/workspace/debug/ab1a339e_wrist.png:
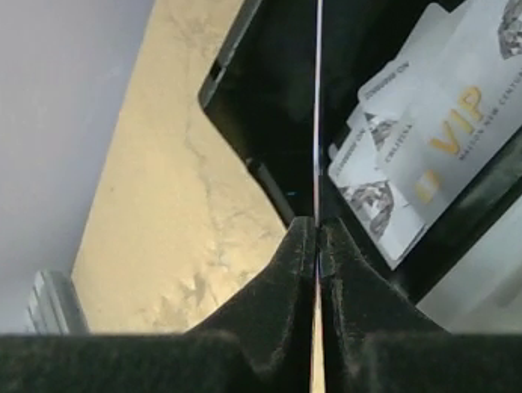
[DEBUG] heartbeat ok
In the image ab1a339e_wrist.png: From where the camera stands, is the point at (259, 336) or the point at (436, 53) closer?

point at (259, 336)

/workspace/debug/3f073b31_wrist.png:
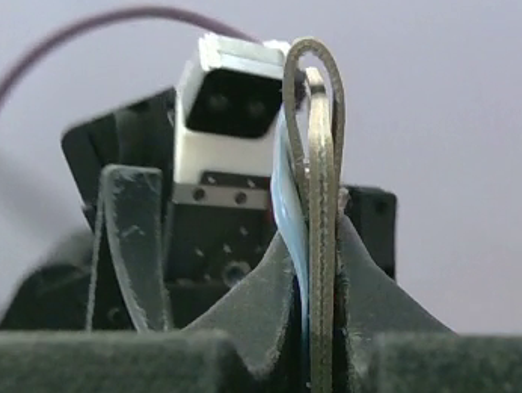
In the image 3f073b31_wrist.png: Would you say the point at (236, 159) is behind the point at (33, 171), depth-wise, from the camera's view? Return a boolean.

false

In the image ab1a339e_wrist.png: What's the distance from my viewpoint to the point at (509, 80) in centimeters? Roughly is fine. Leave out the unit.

18

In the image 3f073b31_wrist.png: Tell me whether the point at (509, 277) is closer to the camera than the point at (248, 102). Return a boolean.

false

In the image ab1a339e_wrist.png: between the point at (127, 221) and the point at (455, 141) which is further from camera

point at (127, 221)

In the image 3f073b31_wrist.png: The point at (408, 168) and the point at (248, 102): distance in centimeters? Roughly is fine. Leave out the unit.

42

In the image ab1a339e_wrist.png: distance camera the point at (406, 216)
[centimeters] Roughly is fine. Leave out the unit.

22

